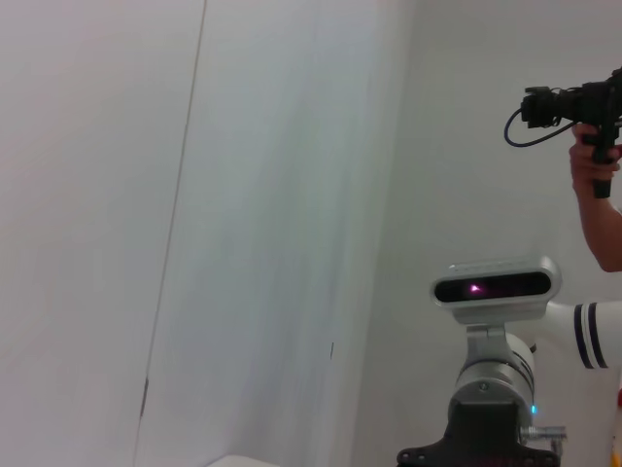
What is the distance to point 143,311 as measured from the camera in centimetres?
64.7

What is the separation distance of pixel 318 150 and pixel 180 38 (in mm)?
473

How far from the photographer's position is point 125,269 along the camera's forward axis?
0.608 metres

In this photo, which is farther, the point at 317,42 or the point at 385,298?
the point at 385,298

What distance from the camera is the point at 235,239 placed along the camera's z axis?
32.48 inches

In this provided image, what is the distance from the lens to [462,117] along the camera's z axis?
1.646m

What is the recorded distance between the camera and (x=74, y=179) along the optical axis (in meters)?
0.524

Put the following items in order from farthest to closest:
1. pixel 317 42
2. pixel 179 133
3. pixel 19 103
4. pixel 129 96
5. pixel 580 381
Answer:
pixel 580 381 → pixel 317 42 → pixel 179 133 → pixel 129 96 → pixel 19 103

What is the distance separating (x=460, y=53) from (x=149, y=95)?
126.7 cm

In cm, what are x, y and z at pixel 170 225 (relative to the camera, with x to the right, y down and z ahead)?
(-15.2, -1.2, 67.2)

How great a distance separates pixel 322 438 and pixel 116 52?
3.423ft

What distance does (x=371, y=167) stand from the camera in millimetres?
1441

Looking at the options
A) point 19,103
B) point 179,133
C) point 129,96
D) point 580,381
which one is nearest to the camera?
point 19,103

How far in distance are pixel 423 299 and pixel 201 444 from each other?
92.9 centimetres

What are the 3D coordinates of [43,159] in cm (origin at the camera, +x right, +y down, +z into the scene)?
(-21.4, -6.3, 49.0)

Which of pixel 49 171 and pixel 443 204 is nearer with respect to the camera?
pixel 49 171

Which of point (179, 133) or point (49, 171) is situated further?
point (179, 133)

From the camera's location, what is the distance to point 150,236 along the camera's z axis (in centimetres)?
63.9

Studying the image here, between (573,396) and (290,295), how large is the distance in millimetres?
878

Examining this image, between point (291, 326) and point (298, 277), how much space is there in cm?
8.9

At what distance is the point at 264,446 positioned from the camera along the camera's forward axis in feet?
3.427

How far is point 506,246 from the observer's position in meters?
1.582

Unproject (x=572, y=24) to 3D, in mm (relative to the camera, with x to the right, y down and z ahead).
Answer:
(718, -567, 1601)
